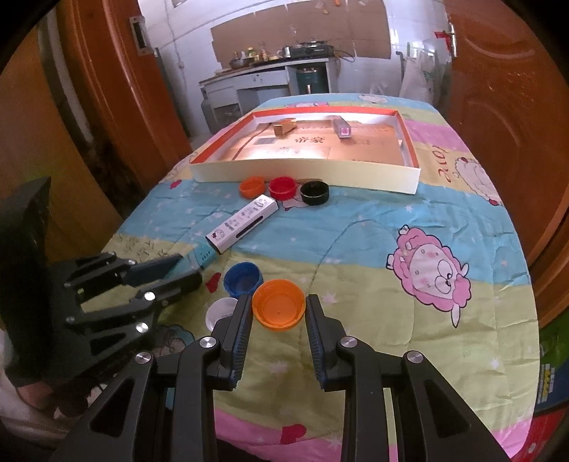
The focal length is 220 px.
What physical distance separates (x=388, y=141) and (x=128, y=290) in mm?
398

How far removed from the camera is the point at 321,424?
0.096m

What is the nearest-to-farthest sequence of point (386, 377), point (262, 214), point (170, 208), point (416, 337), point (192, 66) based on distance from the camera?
point (386, 377) → point (416, 337) → point (262, 214) → point (170, 208) → point (192, 66)

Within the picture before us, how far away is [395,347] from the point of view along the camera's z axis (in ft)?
0.386

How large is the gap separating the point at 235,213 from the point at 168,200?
0.142 metres

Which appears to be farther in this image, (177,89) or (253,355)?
(177,89)

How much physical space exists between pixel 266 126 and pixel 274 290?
401mm

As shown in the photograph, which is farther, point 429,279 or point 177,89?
point 177,89

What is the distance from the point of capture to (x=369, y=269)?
0.526 feet

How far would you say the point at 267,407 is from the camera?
109 millimetres

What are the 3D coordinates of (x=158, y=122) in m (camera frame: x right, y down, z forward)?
(-0.228, -0.226, 0.318)

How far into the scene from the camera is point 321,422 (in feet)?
0.319

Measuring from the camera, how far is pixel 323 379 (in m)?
0.066

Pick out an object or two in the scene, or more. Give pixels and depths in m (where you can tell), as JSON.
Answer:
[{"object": "counter", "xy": [270, 71], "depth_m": 1.350}, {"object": "gas cylinder", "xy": [208, 107]}, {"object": "gas stove", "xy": [309, 48]}, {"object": "cartoon-print quilt", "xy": [356, 249], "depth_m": 0.176}]

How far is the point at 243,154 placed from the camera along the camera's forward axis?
1.080ft

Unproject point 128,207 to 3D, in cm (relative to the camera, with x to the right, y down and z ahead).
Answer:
(-26.6, -6.4, 31.4)

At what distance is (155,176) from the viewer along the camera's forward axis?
1.145ft

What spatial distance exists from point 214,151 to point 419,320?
0.359 metres
